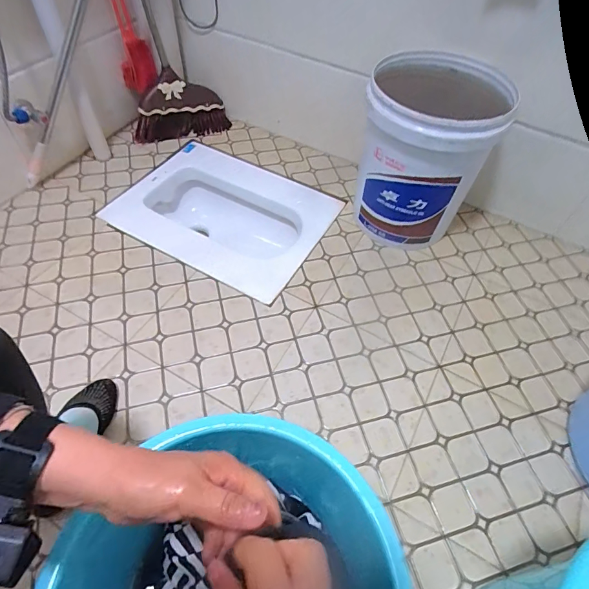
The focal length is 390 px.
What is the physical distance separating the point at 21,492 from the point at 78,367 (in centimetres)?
62.7

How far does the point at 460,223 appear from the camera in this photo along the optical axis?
112.1 cm

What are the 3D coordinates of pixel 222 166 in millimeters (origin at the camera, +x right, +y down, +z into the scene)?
(-229, -406, 1244)

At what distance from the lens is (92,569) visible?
0.501 meters

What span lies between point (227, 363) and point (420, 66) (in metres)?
0.805

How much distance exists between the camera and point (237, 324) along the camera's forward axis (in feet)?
2.950

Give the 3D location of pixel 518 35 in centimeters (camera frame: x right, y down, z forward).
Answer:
(50.9, -58.9, 88.6)

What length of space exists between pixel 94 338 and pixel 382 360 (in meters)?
0.635

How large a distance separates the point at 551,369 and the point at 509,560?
412mm

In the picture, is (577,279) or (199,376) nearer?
(199,376)

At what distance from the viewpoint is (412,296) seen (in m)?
0.967

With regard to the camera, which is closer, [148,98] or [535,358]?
[535,358]

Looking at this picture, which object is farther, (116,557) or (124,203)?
(124,203)

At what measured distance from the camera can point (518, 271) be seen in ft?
3.385

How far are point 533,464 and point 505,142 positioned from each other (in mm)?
786

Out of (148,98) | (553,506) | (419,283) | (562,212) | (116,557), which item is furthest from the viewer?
(148,98)

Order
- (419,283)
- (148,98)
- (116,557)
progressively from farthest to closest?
(148,98) → (419,283) → (116,557)

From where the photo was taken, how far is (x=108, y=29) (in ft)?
3.858

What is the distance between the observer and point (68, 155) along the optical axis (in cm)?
107.9

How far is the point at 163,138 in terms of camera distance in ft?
4.732

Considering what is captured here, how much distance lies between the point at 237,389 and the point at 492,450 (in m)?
0.510

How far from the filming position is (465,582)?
61.9 centimetres

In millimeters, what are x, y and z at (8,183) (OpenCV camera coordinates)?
(-798, -309, 1089)
